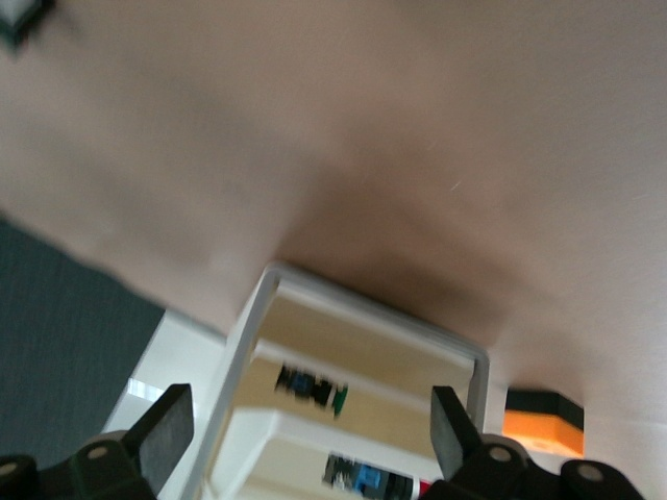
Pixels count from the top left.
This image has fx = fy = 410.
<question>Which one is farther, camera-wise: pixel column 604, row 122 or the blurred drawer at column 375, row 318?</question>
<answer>The blurred drawer at column 375, row 318</answer>
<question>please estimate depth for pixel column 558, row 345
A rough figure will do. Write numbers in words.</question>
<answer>Forty-one centimetres</answer>
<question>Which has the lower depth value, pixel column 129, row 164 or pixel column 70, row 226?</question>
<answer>Pixel column 129, row 164</answer>
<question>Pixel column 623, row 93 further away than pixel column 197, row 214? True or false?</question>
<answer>False</answer>
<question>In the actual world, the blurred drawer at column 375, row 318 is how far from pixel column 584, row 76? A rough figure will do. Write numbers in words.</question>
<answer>Thirty-two centimetres</answer>
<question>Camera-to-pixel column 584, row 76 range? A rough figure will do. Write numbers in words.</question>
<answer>Seventeen centimetres</answer>
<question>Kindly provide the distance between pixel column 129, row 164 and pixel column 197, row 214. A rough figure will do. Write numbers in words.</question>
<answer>Eight centimetres</answer>
